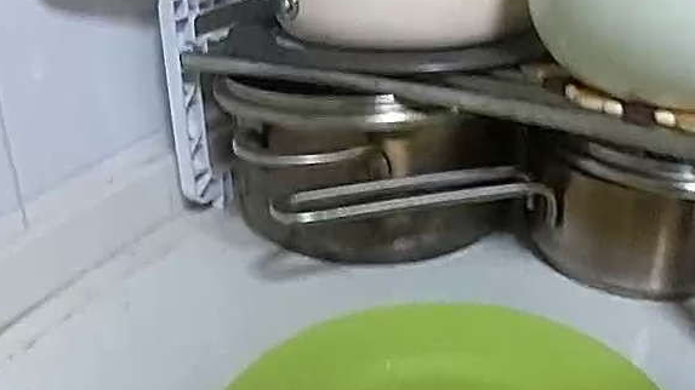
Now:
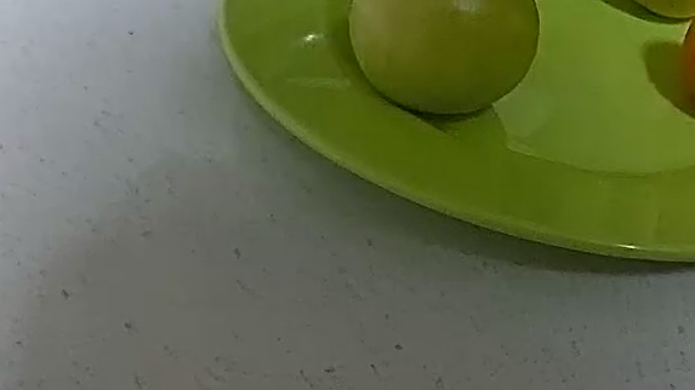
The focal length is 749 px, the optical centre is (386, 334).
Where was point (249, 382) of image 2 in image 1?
out of view
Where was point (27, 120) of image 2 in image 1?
out of view
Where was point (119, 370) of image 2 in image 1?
out of view
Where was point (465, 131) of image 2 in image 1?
out of view
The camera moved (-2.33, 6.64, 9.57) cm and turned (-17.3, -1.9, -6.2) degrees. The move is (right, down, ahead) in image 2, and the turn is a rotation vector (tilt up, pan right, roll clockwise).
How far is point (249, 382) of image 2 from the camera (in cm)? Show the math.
Match in image 1: out of view, so can't triangulate
Depth by eye ≈ 15.5 cm
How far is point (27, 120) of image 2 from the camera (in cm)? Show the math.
Match in image 1: out of view, so can't triangulate
Depth by eye ≈ 20.6 cm
